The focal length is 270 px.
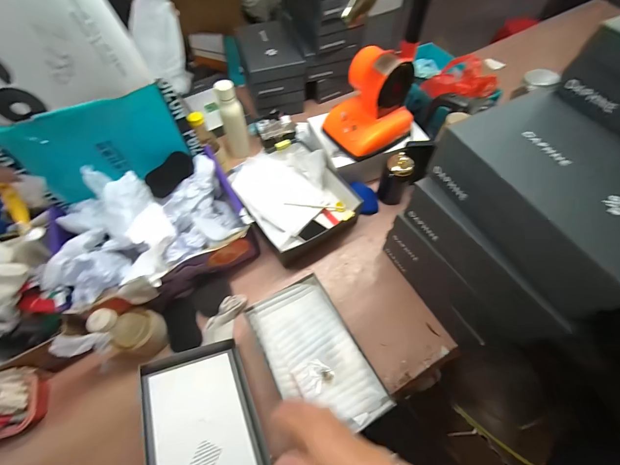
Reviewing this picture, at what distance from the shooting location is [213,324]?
2.088 ft

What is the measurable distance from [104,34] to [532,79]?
1.075 m

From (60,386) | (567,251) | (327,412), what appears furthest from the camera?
(60,386)

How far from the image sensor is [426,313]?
2.128 feet

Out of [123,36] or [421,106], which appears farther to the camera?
[421,106]

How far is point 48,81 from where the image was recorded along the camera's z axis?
478mm

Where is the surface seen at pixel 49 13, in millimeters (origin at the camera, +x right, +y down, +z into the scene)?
(-401, -338, 421)

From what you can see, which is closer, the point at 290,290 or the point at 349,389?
the point at 349,389

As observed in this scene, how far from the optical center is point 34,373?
55.5cm

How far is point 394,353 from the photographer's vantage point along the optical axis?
2.030 ft

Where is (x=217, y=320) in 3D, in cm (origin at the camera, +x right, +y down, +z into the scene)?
(-21.6, 20.6, 63.6)

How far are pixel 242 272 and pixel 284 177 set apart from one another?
0.282 meters

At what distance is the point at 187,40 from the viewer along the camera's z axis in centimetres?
229.4

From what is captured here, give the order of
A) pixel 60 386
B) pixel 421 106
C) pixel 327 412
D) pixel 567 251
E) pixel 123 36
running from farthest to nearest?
1. pixel 421 106
2. pixel 60 386
3. pixel 123 36
4. pixel 327 412
5. pixel 567 251

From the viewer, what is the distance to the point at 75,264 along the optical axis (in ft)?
1.727

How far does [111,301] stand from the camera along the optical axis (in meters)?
0.538

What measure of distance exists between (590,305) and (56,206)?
99.4 centimetres

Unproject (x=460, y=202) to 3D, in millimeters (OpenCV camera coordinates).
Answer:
(247, -49, 449)

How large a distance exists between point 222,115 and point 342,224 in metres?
0.480

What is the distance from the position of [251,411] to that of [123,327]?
11.94 inches

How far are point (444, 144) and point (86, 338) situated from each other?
0.740m

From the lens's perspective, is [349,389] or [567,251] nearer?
[567,251]

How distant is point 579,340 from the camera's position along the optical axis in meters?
0.710
